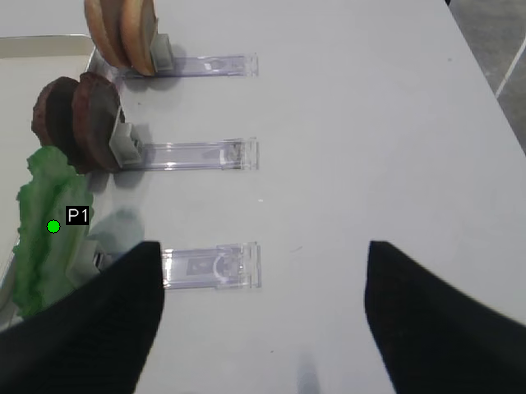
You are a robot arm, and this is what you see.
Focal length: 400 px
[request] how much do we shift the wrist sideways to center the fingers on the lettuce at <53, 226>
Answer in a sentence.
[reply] I'd say 121 millimetres left.
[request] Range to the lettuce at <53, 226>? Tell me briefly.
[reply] 234 millimetres.
